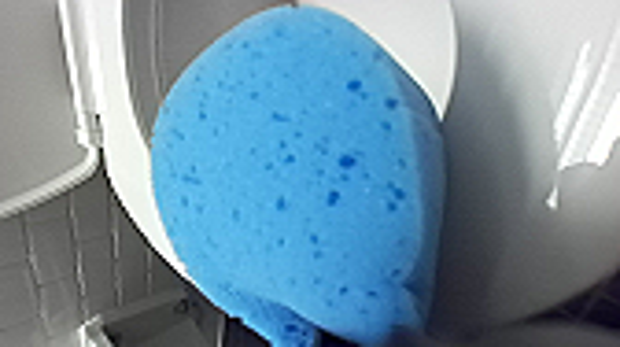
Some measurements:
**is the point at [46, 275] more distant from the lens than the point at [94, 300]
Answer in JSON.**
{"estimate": false}

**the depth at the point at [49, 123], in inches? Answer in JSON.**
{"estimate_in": 14.2}

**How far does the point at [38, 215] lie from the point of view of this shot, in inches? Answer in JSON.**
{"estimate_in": 25.1}

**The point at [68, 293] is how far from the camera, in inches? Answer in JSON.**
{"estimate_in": 29.2}

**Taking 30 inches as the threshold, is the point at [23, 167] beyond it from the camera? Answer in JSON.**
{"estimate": false}

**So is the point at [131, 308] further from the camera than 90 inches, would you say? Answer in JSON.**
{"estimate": false}

